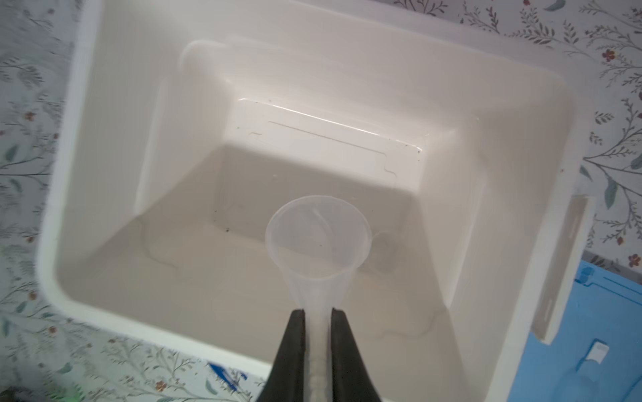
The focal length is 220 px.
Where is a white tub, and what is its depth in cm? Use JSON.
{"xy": [347, 62], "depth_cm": 18.6}
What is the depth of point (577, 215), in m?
0.144
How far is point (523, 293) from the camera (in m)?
0.141
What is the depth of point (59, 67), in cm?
32.3
